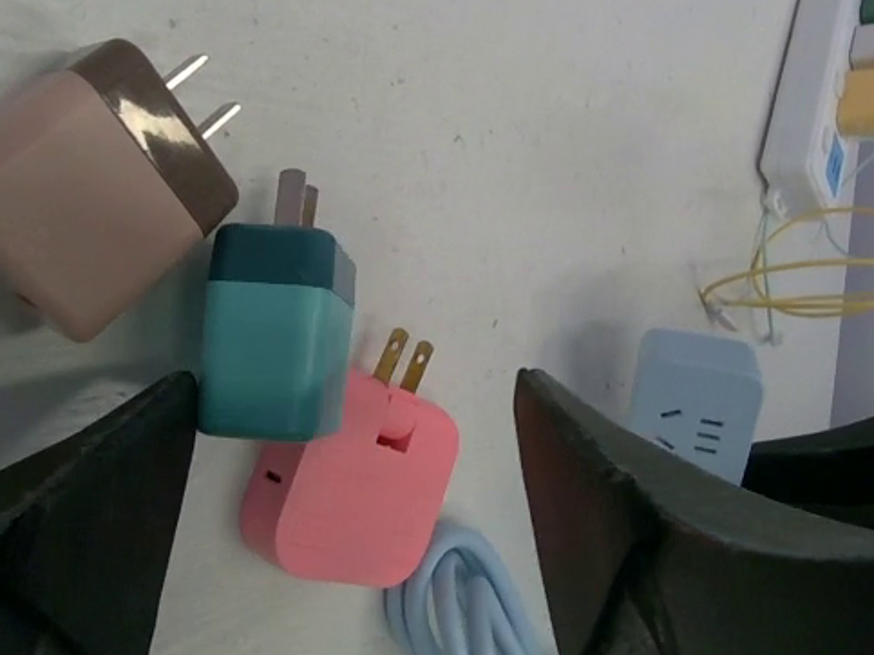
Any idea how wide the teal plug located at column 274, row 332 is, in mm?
about 33 mm
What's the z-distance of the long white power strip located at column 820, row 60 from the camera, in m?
about 0.45 m
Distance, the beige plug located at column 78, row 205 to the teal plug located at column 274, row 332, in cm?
about 4 cm
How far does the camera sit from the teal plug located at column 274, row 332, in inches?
about 6 in
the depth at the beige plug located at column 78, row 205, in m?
about 0.13 m
